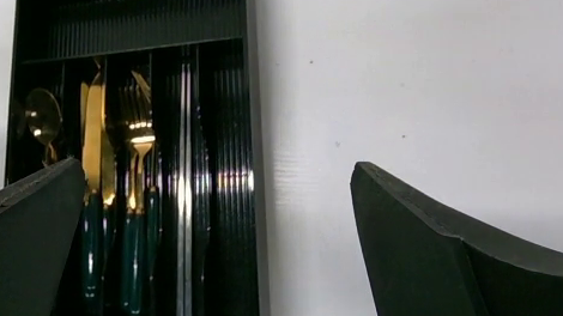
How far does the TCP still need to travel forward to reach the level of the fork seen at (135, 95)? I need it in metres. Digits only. 0.201
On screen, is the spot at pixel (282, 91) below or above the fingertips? Above.
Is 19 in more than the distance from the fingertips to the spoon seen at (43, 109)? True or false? True.
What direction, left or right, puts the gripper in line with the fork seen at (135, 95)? left
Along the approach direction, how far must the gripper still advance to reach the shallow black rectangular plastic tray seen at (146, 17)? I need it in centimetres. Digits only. 27.7
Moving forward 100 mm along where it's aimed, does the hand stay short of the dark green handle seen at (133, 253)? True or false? False.
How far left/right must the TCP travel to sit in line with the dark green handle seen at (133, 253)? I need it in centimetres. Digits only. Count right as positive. -7.8
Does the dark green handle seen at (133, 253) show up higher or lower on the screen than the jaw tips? Lower.
